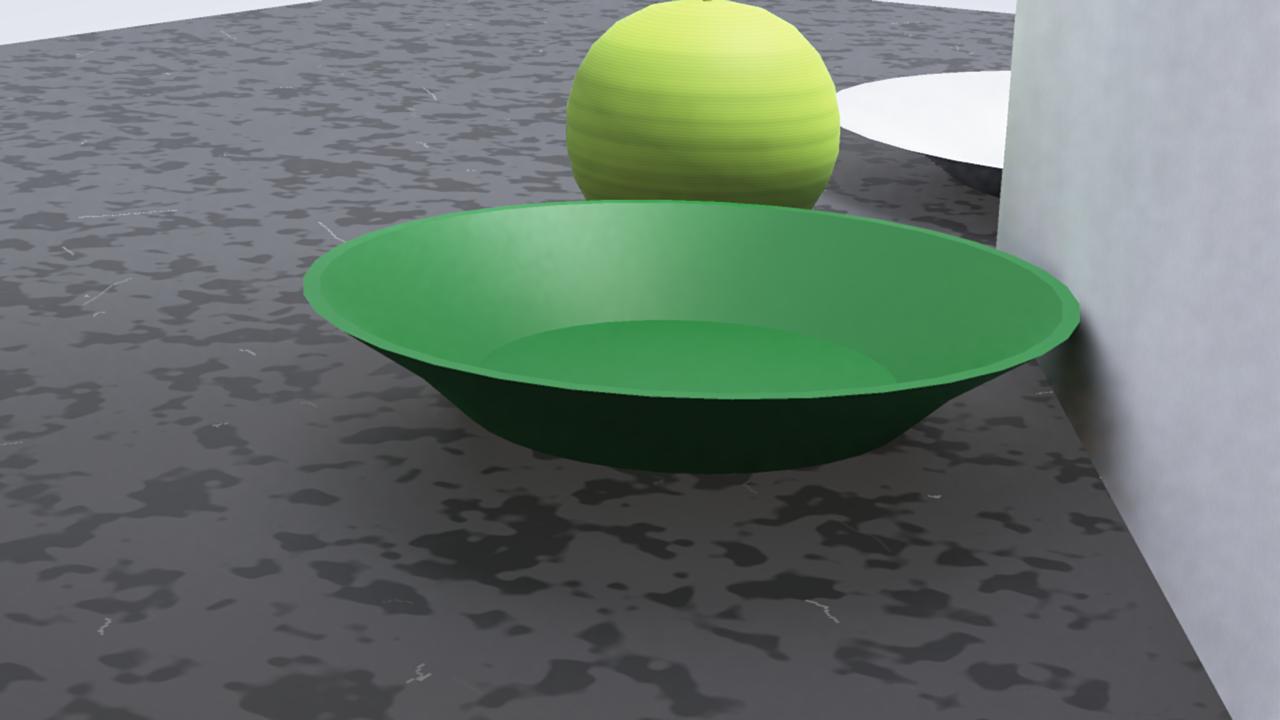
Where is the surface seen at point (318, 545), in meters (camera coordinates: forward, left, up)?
(0.309, 0.048, -0.028)

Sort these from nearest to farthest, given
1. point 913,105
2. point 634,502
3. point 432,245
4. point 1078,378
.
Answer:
point 634,502
point 1078,378
point 432,245
point 913,105

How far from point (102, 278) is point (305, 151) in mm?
154

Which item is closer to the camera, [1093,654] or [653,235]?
[1093,654]

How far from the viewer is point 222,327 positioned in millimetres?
420

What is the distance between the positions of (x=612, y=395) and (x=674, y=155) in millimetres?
154

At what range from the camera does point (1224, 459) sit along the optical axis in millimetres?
270

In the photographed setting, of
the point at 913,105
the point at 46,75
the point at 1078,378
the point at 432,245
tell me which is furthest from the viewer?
the point at 46,75

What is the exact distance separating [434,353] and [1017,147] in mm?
147

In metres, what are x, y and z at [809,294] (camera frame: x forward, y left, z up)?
(0.422, -0.035, 0.013)

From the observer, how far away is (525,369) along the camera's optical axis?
0.385 metres

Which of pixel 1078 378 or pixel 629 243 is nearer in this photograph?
pixel 1078 378

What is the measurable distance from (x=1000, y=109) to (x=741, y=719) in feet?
1.392

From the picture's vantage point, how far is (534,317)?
1.352 feet

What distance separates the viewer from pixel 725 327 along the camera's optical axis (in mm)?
417

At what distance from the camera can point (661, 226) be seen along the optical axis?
0.439 meters

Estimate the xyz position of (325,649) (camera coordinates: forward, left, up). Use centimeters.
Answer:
(27.4, 4.2, -3.9)

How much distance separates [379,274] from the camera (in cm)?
39.4

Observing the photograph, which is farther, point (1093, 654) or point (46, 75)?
point (46, 75)

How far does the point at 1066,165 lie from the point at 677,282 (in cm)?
8.5

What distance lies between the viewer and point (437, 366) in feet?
1.062

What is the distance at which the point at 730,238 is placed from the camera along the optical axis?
1.431 feet

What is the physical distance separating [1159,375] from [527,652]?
0.106 metres
